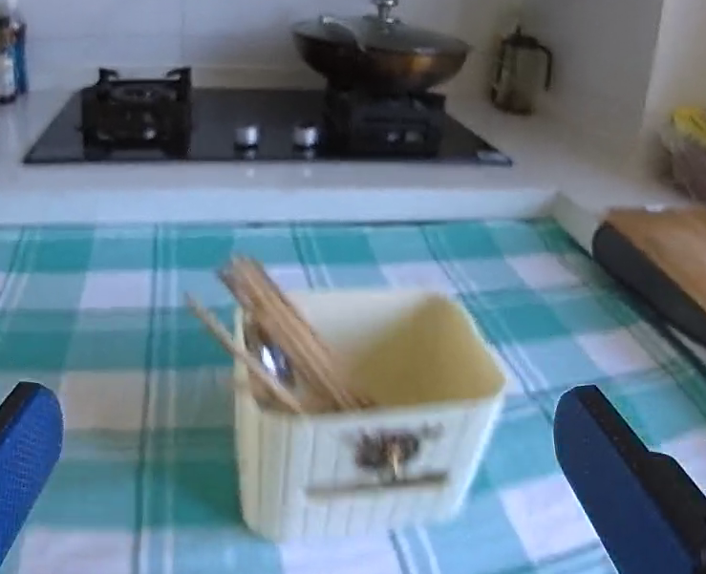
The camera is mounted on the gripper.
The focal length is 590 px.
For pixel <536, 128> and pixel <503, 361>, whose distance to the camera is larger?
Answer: Pixel <536, 128> is further away.
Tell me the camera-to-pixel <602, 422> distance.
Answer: Depth: 99 millimetres.
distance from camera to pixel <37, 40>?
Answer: Approximately 1040 millimetres.
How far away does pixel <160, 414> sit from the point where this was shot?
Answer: Depth: 464 millimetres.
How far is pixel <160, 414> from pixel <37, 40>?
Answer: Around 987 millimetres.
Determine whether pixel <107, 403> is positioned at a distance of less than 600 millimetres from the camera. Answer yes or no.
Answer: Yes
